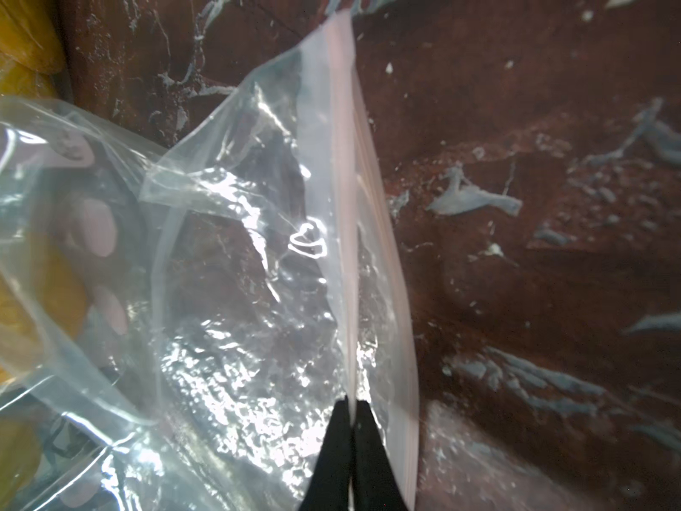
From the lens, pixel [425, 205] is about 0.09 meters away.
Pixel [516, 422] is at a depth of 0.09 meters.
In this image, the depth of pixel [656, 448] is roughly 0.07 meters.
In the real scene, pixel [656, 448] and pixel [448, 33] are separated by 0.12 meters, point to point.
